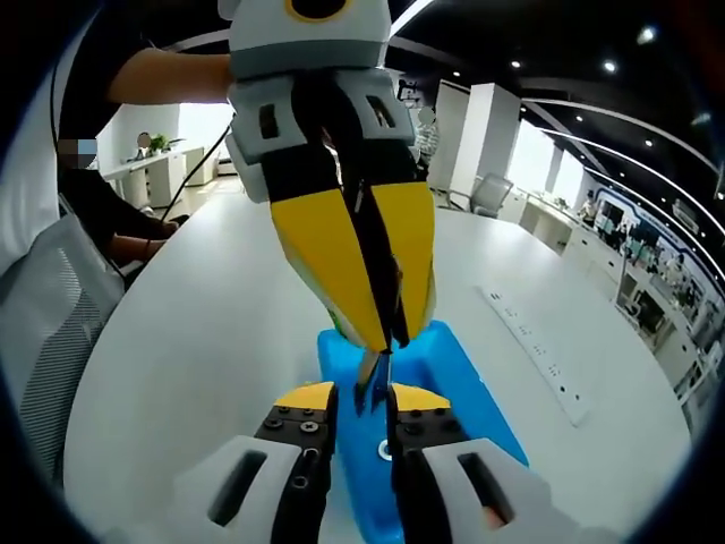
How far is the spot at <474, 118> from where the picture was taken (metres)?
3.16 metres

what is distance of the spot at <346, 398> to the camera
[metres]
0.19 metres

Depth reading at the spot at <216, 264> (metres)?
0.32 metres

Estimate the extra distance from the camera to the spot at <531, 167> compared with the spot at <477, 189>. [metres]
1.49 metres

How far is it from the spot at <454, 117> over to the spot at <477, 189> (metres)?
2.47 metres

Checking: how far is the spot at <549, 195> from my camera right now (metres)?
3.72 metres

What's the depth of the spot at <454, 117> in this frame (metres)?
3.52 metres

Measure the straight-line distance from the spot at <531, 167> to the spot at <216, 264>. [metres]
5.58 metres

